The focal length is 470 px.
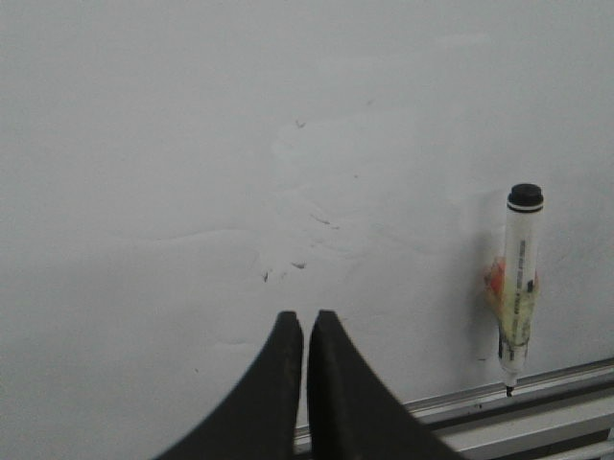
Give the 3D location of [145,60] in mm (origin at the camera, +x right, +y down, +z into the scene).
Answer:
(-62, -58, 183)

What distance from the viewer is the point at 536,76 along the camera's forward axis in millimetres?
212

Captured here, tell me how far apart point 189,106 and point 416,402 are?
0.736 ft

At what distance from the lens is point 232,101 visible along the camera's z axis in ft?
0.640

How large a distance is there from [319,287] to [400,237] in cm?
4.8

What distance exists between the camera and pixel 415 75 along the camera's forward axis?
0.203m

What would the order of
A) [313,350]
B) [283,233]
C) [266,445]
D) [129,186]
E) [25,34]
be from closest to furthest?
[266,445] < [313,350] < [25,34] < [129,186] < [283,233]

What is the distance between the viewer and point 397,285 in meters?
0.250

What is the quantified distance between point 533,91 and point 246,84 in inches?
5.06

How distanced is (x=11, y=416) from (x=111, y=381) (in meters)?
0.051

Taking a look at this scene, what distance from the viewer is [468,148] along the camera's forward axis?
221 millimetres

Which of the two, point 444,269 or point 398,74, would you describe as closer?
point 398,74

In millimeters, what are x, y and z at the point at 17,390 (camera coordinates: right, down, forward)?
(-140, 87, 231)

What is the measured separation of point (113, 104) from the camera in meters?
0.188

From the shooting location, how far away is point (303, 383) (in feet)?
0.766

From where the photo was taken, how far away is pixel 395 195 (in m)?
0.226

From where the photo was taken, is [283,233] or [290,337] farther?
[283,233]

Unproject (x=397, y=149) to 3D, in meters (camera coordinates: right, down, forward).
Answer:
(0.041, -0.028, 0.216)

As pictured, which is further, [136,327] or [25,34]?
[136,327]

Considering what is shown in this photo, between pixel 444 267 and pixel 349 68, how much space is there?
11.8cm

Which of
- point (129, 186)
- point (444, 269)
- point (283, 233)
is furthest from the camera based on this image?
point (444, 269)

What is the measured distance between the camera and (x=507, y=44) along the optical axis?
8.03 inches

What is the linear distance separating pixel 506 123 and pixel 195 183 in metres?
0.144
